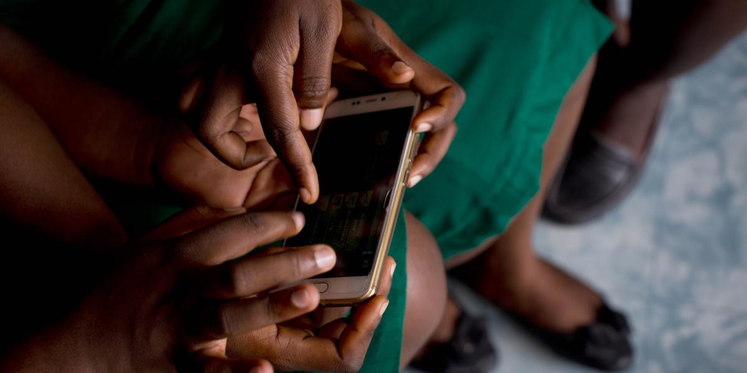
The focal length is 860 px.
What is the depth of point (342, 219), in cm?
56.7
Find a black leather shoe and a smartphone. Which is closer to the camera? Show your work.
Black leather shoe: pixel (597, 172), depth ≈ 89.0 cm
Smartphone: pixel (358, 189), depth ≈ 57.5 cm
Compare the depths: 57.5 < 89.0
Closer to the camera: smartphone
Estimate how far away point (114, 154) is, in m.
0.611
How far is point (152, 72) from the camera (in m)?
0.641
